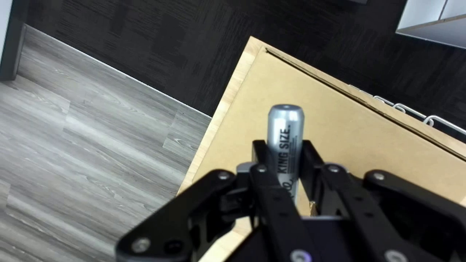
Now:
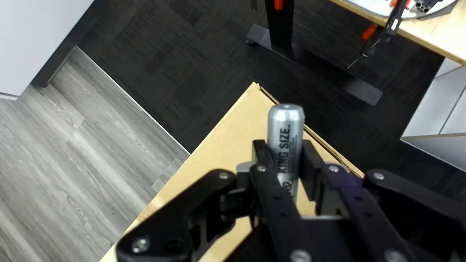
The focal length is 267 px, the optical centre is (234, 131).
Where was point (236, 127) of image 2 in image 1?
[251, 99]
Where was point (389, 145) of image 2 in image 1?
[385, 41]
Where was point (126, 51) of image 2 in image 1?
[82, 15]
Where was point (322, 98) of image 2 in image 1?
[308, 10]
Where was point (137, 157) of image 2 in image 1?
[138, 123]
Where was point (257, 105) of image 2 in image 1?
[267, 70]
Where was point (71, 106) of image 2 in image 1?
[50, 91]
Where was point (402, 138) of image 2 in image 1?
[397, 31]
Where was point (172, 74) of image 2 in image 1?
[141, 27]
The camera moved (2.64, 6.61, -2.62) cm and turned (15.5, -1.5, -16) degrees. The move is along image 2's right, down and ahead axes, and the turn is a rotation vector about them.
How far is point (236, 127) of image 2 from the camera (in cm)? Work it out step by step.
Match in image 1: (251, 99)
Lens distortion: small
Corrected for the turn = (251, 99) rotated by (-15.5, 1.5, 16) degrees = (256, 178)
Parallax in y = 178 − 127 = 51 px
Pixels from centre = 178 − 131 = 47 px
Depth = (focal length × move down − pixels from centre × move ahead) ÷ parallax = (267 × 6.61 − 47 × (-2.62)) ÷ 51 = (1764.87 − (-123.14)) ÷ 51 = 1888.01 ÷ 51 = 37.0 cm
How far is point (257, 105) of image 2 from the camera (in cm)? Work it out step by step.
Match in image 1: (267, 70)
Lens distortion: small
Corrected for the turn = (267, 70) rotated by (-15.5, 1.5, 16) degrees = (279, 154)
Parallax in y = 154 − 105 = 49 px
Pixels from centre = 154 − 131 = 23 px
Depth = (focal length × move down − pixels from centre × move ahead) ÷ parallax = (267 × 6.61 − 23 × (-2.62)) ÷ 49 = (1764.87 − (-60.26)) ÷ 49 = 1825.13 ÷ 49 = 37.2 cm
